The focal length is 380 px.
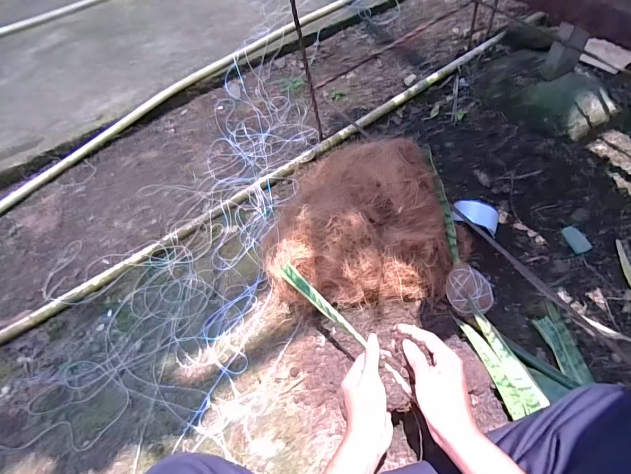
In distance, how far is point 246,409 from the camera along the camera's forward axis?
613 mm

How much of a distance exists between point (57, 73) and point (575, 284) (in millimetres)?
1383

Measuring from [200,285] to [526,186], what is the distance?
677 millimetres

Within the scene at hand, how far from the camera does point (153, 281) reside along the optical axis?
756 mm

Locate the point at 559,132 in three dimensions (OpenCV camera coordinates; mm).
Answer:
(548, -234, 800)

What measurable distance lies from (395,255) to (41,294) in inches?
27.09

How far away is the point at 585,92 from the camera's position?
2.613 feet

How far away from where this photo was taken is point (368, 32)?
3.682ft

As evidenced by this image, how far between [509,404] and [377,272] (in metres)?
0.275

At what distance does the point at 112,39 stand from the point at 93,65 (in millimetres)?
141

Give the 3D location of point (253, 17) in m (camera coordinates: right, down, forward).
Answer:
(-0.189, -0.686, 1.217)

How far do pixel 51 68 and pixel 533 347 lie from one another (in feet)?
4.589

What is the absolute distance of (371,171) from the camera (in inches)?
22.31

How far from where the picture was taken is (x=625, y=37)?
9.80 inches

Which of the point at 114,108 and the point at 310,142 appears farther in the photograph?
the point at 114,108

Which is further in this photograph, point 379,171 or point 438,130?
point 438,130

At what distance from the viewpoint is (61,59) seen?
117.5 cm

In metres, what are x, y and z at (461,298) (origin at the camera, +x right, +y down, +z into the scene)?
(0.236, 0.100, 0.588)

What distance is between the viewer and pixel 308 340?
65.3cm

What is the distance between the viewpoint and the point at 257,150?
0.928m

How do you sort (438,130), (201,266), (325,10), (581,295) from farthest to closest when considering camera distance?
1. (325,10)
2. (438,130)
3. (201,266)
4. (581,295)

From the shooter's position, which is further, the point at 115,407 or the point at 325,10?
the point at 325,10

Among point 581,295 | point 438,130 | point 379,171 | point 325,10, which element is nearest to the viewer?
point 379,171
